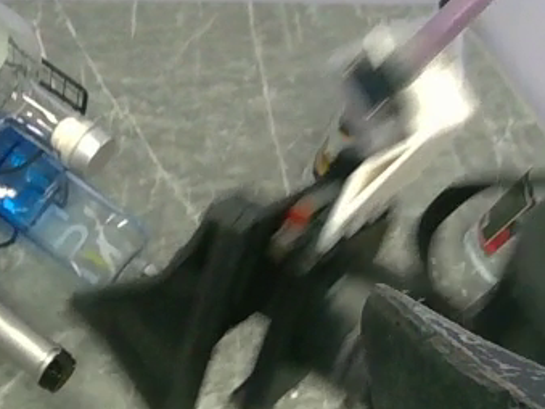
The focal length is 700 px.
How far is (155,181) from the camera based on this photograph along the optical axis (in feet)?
2.097

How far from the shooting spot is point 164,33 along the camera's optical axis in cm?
77.1

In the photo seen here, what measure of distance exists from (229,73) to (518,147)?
0.369 metres

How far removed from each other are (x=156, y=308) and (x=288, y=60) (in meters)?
0.591

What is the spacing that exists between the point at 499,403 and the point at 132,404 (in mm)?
453

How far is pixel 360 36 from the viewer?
0.903 meters

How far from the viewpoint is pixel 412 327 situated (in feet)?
0.402

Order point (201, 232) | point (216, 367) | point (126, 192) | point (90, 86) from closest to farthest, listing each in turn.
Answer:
1. point (201, 232)
2. point (216, 367)
3. point (126, 192)
4. point (90, 86)

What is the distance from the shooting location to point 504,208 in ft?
2.229

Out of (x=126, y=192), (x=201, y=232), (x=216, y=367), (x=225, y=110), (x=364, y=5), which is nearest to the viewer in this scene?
(x=201, y=232)

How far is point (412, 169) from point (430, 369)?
0.152m

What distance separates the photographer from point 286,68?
0.810 m

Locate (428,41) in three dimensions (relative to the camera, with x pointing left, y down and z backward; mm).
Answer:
(-50, -53, -235)

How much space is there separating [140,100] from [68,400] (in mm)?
322

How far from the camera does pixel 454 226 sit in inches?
29.54

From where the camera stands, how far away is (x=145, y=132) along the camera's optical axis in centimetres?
67.2

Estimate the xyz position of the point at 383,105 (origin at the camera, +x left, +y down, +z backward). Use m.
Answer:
(-0.037, -0.034, -0.243)

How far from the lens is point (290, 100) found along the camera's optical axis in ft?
2.556

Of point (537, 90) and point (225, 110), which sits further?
point (537, 90)

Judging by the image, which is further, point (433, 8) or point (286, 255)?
point (433, 8)

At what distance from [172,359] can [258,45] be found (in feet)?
1.980

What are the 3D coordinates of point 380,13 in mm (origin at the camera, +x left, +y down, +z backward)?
(-140, -254, -951)

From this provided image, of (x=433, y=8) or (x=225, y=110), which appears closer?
(x=225, y=110)
